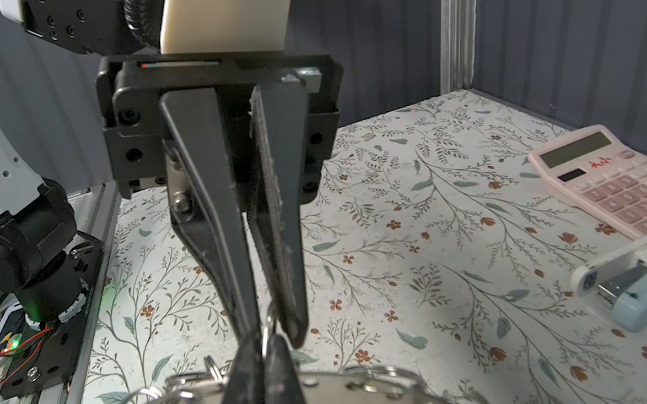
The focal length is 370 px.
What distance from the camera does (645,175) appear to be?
1.583 ft

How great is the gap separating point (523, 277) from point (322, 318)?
0.667ft

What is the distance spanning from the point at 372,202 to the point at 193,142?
434 millimetres

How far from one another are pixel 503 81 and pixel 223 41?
0.75 meters

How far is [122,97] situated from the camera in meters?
0.12

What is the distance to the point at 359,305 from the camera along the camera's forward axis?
407mm

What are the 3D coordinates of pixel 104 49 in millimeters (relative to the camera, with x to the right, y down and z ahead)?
(-128, -84, 191)

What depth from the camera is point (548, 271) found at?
1.376 ft

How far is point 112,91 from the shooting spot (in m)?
0.13

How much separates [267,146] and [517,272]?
14.66 inches

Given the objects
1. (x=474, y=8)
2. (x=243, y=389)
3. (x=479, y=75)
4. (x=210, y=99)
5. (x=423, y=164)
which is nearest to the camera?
(x=243, y=389)

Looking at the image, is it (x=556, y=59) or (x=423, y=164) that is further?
(x=556, y=59)

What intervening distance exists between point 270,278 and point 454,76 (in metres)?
0.84

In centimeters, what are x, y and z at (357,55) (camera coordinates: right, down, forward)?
(6.7, -28.4, 74.9)

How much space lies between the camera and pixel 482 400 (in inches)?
12.76

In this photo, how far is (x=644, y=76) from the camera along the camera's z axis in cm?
54.7

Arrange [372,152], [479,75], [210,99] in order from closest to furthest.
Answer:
[210,99] → [372,152] → [479,75]

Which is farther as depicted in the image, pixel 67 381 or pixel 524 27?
pixel 524 27

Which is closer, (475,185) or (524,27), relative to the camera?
(475,185)

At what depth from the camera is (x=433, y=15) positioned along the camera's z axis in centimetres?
77.4

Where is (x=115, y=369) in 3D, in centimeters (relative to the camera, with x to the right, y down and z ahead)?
(-21.1, 15.6, 37.1)

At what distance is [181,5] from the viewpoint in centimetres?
11.5

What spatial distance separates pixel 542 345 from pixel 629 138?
39.9cm
